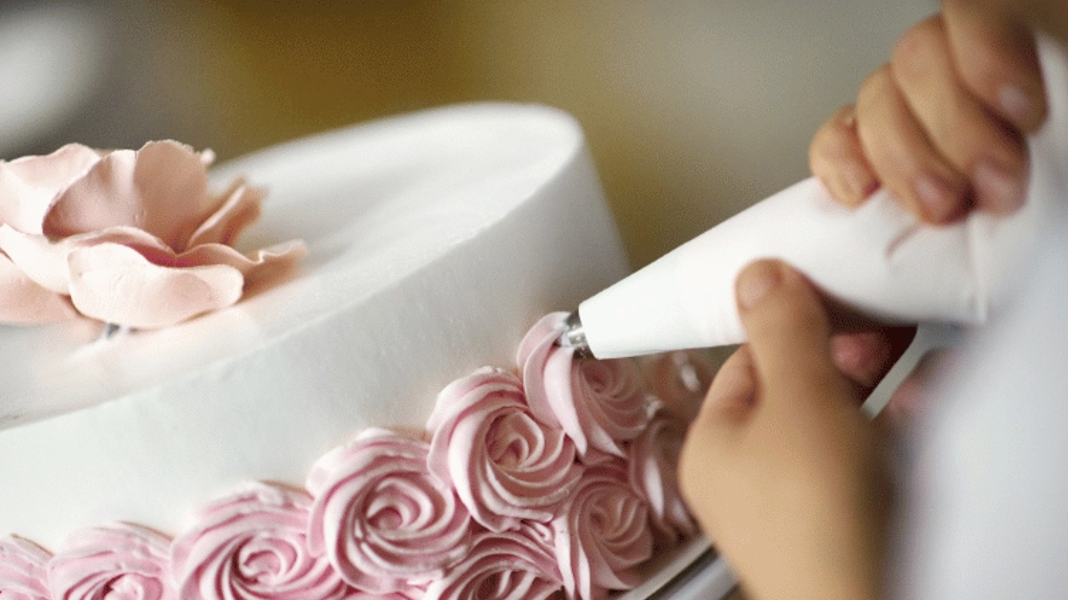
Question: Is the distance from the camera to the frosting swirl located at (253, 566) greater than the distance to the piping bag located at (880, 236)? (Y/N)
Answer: Y.

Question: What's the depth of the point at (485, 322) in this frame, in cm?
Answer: 60.6 cm.

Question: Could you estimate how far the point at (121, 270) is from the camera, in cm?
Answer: 60.3 cm.

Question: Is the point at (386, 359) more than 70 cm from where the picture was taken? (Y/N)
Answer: N.

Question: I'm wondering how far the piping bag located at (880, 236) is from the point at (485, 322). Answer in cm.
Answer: 18.2 cm.

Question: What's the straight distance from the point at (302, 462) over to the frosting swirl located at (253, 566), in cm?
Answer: 4.2 cm.

